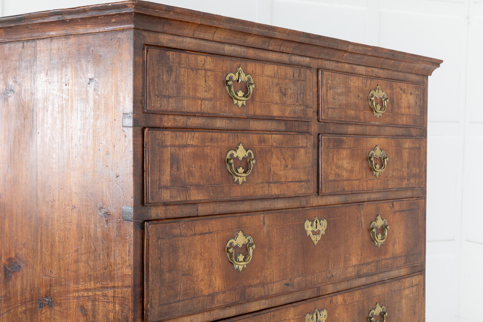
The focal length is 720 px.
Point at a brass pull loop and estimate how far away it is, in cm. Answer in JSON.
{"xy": [240, 257], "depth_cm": 169.7}
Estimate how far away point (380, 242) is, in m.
2.017
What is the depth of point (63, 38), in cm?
160.3
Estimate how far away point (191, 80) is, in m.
1.610
